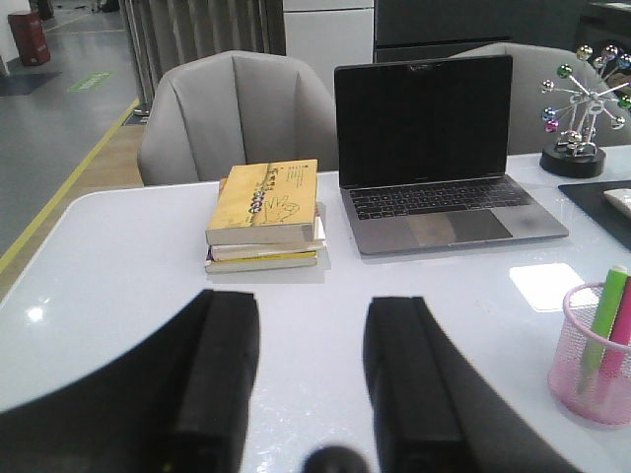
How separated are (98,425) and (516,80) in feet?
3.97

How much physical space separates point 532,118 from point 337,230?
2.016ft

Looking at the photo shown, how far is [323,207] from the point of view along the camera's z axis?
812 millimetres

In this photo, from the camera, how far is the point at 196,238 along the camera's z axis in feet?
2.44

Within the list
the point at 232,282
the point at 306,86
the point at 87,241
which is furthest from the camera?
the point at 306,86

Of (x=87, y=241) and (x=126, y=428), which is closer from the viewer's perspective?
(x=126, y=428)

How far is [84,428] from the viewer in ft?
0.21

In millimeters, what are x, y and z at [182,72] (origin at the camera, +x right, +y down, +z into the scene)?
(-305, -326, 1112)

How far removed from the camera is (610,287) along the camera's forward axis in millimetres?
437

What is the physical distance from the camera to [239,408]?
0.08 metres

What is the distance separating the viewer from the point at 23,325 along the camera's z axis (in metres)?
0.59

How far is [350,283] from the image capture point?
0.63 meters

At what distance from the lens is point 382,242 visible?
69.1 centimetres

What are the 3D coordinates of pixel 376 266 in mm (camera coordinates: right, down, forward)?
(82, 71, 658)

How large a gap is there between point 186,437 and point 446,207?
2.418 feet

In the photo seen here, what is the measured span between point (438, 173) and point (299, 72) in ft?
1.52

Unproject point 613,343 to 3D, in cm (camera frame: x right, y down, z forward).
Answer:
(24.1, 10.5, 39.6)

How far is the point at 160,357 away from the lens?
85mm

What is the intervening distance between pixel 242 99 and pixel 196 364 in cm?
112.4

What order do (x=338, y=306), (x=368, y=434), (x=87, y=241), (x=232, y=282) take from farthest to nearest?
(x=87, y=241) → (x=232, y=282) → (x=338, y=306) → (x=368, y=434)

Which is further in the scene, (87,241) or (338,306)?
(87,241)

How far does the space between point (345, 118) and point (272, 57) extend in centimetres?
43.5

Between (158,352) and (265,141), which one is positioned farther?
(265,141)
